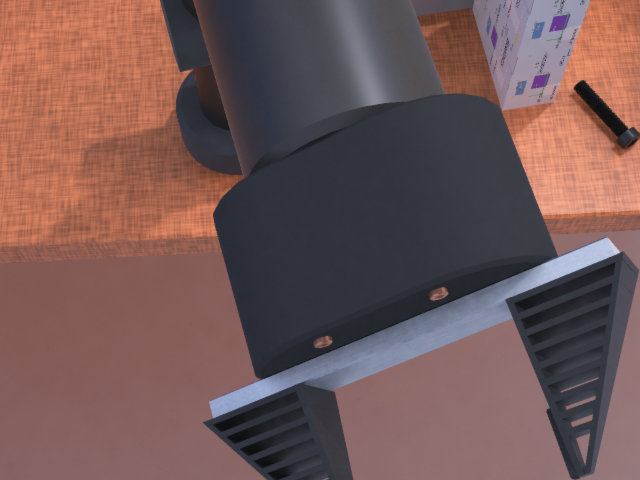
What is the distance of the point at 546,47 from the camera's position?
69.8 cm

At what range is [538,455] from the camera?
4.183 feet

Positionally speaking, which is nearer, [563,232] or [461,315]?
[461,315]

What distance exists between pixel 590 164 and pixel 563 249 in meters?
0.652

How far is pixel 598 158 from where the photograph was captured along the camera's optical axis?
747 mm

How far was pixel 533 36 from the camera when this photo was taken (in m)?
0.683

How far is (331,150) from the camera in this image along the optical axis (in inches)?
11.61

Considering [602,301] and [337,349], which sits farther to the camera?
[337,349]

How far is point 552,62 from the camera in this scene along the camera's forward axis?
71.6 cm

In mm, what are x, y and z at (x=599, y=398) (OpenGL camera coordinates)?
(69, -39, -274)

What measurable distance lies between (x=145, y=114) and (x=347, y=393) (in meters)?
0.626

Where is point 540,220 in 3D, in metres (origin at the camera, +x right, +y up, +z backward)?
(0.059, 0.005, -0.293)

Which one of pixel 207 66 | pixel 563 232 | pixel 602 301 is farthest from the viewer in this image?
pixel 563 232

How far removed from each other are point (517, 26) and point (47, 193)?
32.7 centimetres

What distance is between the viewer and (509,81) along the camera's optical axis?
73.0 cm

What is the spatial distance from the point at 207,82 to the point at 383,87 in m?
0.386

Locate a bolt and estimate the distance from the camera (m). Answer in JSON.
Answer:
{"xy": [607, 116], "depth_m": 0.748}

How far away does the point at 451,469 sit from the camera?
1269mm
